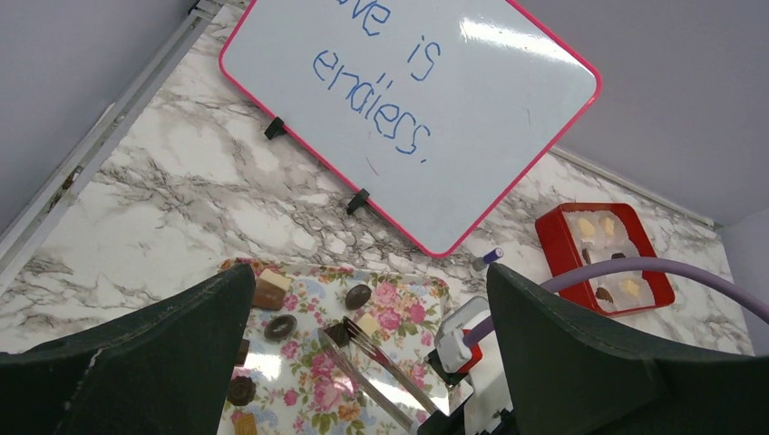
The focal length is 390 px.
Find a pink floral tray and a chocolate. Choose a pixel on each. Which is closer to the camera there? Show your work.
Pink floral tray: at (308, 402), depth: about 42.0 cm
Chocolate: at (359, 294), depth: about 47.4 cm
Comparison: 42.0 < 47.4
Answer: pink floral tray
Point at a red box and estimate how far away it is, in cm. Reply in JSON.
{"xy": [561, 254], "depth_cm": 61.3}
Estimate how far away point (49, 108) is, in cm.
42.0
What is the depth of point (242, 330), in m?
0.136
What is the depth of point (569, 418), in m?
0.084
